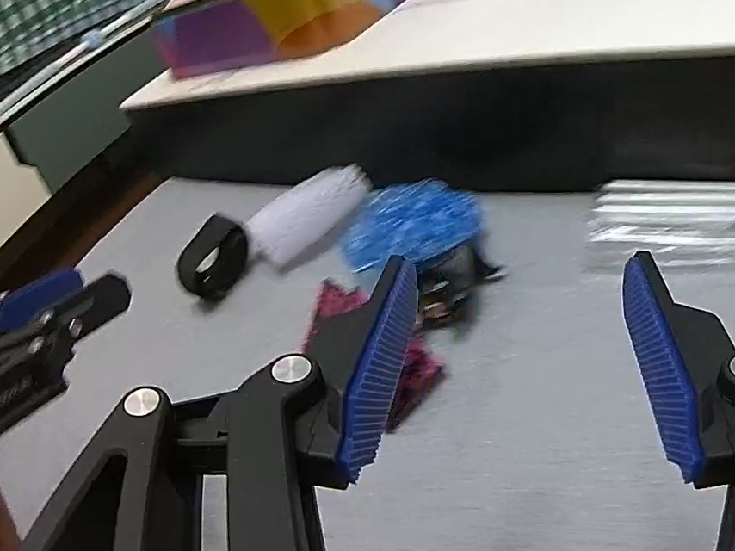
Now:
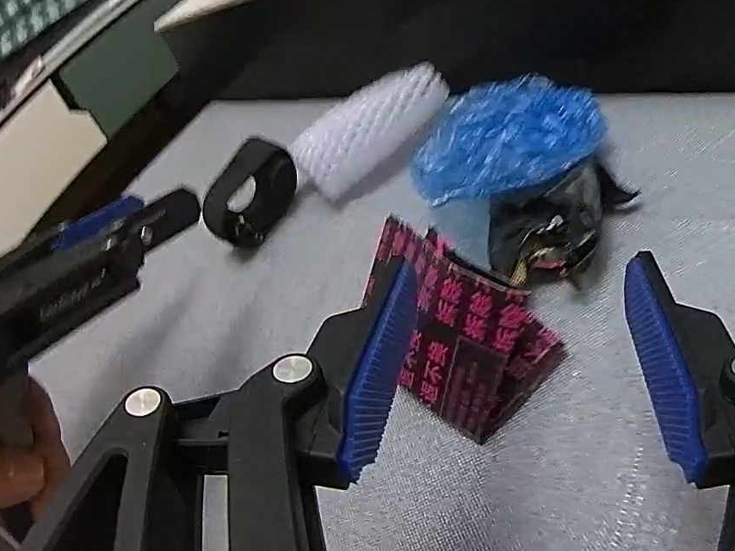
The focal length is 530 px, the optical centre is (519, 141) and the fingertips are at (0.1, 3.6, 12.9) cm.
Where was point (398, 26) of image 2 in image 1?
[328, 129]
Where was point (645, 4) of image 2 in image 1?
[515, 128]
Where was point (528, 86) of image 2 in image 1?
[428, 187]
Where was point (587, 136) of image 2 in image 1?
[467, 225]
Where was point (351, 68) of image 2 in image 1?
[289, 160]
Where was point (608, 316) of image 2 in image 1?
[477, 351]
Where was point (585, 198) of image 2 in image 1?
[462, 269]
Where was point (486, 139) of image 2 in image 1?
[395, 226]
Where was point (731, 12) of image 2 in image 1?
[578, 134]
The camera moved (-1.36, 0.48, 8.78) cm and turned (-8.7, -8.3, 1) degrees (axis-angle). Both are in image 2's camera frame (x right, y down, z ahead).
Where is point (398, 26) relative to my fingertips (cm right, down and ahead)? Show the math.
Same point in image 1: (328, 129)
Lens distortion: too large to triangulate
Depth by eye ≈ 29.5 cm
Right of the camera ≈ -7.0 cm
Down from the camera ≈ -6.6 cm
From the fingertips = (right, down, depth) - fingertips = (-7.0, -6.6, 29.5) - (0.1, 3.6, 12.9) = (-7.1, -10.2, 16.6) cm
Between the fingers? no
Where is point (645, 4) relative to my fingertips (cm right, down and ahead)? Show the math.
Same point in image 1: (515, 128)
Lens distortion: too large to triangulate
Depth by eye ≈ 23.0 cm
Right of the camera ≈ 5.8 cm
Down from the camera ≈ -6.2 cm
From the fingertips = (right, down, depth) - fingertips = (5.8, -6.2, 23.0) - (0.1, 3.6, 12.9) = (5.7, -9.8, 10.1) cm
Between the fingers? no
